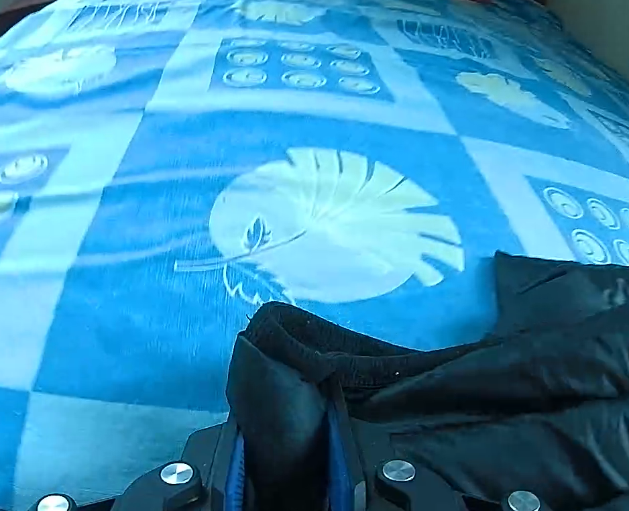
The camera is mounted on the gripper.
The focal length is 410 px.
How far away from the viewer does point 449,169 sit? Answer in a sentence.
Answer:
Point 449,169 sits 0.276 meters from the camera.
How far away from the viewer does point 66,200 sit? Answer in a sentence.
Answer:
Point 66,200 sits 0.198 meters from the camera.
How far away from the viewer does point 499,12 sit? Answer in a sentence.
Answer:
Point 499,12 sits 0.894 meters from the camera.
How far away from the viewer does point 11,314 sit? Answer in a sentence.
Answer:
Point 11,314 sits 0.144 meters from the camera.
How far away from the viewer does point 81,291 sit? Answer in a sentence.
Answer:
Point 81,291 sits 0.159 meters from the camera.
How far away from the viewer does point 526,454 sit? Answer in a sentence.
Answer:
Point 526,454 sits 0.114 meters from the camera.
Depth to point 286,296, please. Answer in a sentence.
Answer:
From the lens, point 286,296 is about 0.176 meters away.
